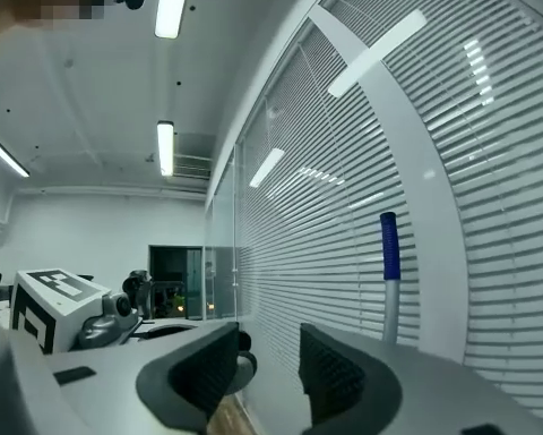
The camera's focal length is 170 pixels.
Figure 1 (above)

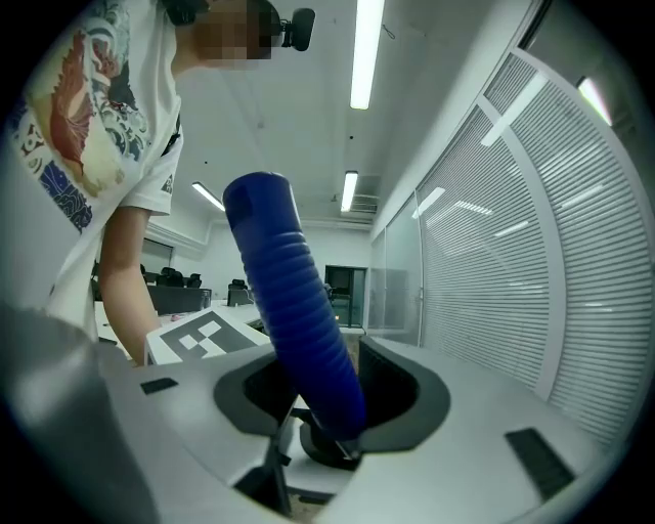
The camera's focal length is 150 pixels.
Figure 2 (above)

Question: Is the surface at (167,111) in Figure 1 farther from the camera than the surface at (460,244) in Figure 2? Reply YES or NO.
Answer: YES.

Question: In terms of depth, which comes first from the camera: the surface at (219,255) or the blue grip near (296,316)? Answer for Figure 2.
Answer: The blue grip near (296,316).

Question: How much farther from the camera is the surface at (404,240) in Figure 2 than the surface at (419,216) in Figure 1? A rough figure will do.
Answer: 182 cm.

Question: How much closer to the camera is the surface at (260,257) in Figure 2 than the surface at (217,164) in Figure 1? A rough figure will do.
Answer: 241 cm.

